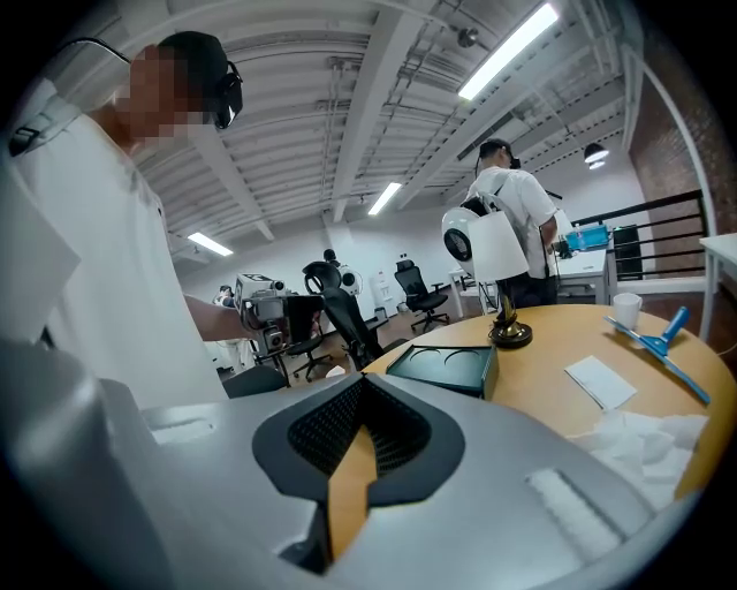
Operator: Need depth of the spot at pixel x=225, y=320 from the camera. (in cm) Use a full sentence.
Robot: From the lens, the spot at pixel x=225, y=320 is about 30.6 centimeters away.
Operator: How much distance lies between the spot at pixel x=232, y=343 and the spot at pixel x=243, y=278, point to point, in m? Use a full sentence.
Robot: The Euclidean distance from the spot at pixel x=232, y=343 to the spot at pixel x=243, y=278 measures 3.203 meters.
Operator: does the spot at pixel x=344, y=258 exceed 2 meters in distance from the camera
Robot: yep
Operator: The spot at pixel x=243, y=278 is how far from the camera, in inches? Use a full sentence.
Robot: Along the camera's viewing axis, the spot at pixel x=243, y=278 is 9.4 inches out.
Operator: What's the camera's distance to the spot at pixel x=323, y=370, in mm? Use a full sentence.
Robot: The spot at pixel x=323, y=370 has a depth from the camera of 2395 millimeters.
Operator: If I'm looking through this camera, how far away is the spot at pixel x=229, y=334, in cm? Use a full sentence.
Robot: The estimated depth of the spot at pixel x=229, y=334 from the camera is 31.4 centimeters.
